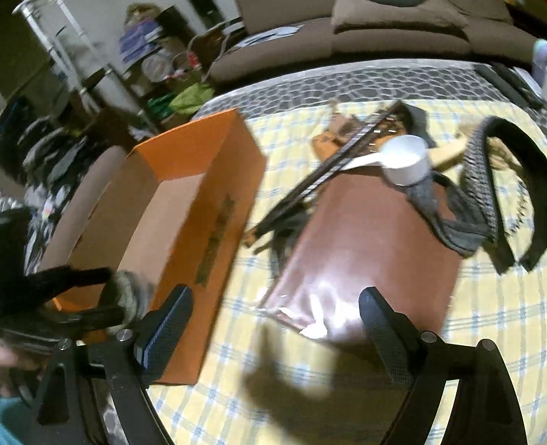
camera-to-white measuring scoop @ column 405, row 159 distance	169 millimetres.
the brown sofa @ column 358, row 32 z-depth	642 millimetres.
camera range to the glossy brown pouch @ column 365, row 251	178 millimetres.
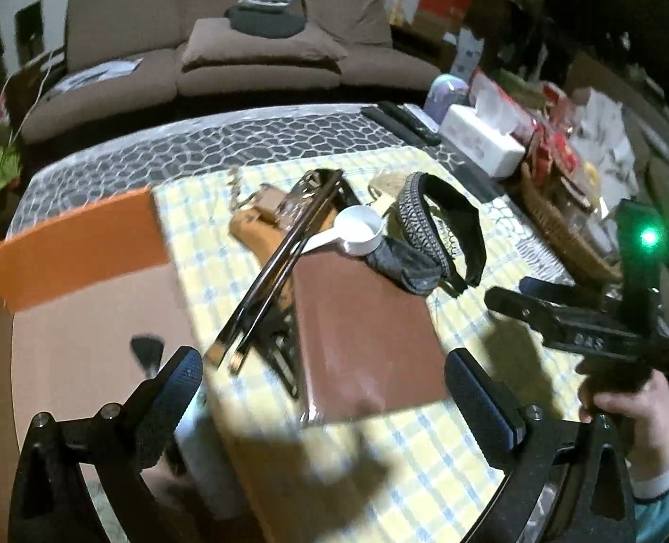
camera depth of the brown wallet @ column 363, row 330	244 millimetres.
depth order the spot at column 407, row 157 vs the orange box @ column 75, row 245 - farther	The spot at column 407, row 157.
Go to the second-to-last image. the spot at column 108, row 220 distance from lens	324 millimetres.
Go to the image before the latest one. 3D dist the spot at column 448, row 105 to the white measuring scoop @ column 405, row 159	227 millimetres.
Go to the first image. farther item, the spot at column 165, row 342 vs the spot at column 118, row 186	The spot at column 118, row 186.
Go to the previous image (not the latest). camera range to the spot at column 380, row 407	124 millimetres.
